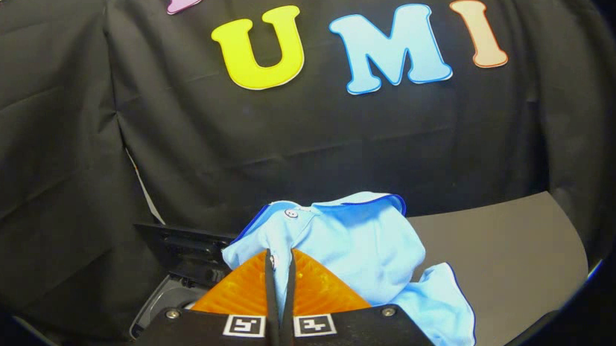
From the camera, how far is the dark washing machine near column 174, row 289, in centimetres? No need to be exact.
50 cm.
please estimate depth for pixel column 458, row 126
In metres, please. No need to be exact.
0.71 m.
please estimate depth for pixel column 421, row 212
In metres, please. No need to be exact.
0.89 m.
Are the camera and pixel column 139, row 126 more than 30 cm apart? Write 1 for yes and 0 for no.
1
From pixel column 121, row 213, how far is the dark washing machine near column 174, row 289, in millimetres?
465 mm.
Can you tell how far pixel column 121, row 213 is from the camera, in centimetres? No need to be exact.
73 cm.
